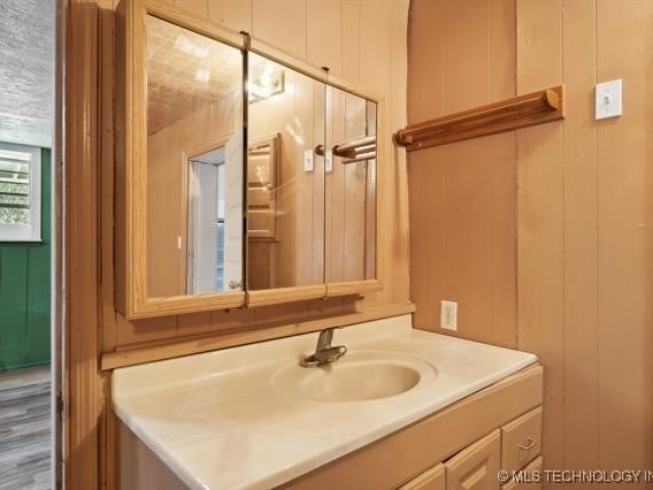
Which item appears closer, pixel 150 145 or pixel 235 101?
pixel 150 145

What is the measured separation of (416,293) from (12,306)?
3816mm

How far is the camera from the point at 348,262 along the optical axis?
1368 mm

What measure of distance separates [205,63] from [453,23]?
0.97m

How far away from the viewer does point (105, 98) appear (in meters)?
0.92

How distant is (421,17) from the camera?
1570mm

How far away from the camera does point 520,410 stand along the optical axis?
3.66 feet

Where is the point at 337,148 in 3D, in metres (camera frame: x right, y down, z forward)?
(0.04, -0.34, 1.37)

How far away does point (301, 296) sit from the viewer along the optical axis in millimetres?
1166

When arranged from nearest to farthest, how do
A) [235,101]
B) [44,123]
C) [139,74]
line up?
[139,74] < [235,101] < [44,123]

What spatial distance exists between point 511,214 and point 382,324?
0.61m

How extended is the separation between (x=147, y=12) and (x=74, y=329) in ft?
2.37

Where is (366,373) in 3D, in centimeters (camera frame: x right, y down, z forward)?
(13, 40, 122)

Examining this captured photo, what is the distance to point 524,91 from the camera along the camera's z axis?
1.26m

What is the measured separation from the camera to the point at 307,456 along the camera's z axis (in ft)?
2.07

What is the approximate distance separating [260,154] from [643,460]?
1.35 m

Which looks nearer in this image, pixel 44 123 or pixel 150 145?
pixel 150 145

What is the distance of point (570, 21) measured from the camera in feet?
3.81

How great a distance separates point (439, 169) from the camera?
1.49m

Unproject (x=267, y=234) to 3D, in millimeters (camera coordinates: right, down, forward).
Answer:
(-173, -32, 1158)

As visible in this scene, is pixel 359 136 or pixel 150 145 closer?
pixel 150 145

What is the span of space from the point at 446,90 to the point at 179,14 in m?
0.96

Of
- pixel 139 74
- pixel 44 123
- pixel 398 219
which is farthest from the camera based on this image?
pixel 44 123
